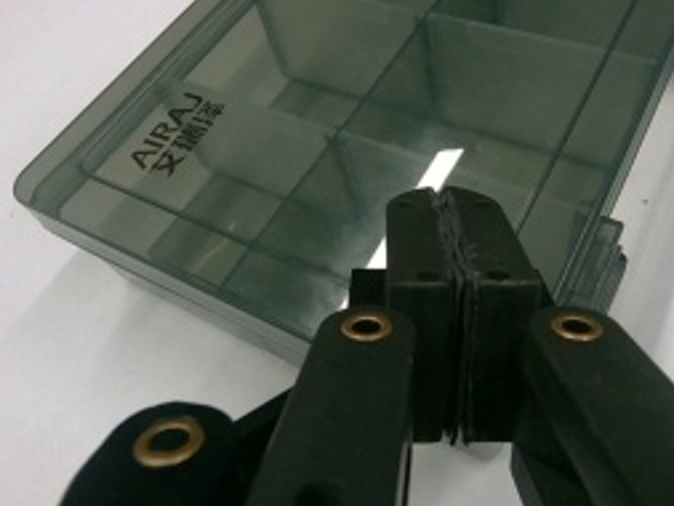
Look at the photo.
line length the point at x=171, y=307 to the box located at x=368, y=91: 8.8 cm
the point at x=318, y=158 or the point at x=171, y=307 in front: the point at x=318, y=158
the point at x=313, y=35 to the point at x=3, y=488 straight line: 16.1 cm
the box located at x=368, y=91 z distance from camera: 15.2 cm
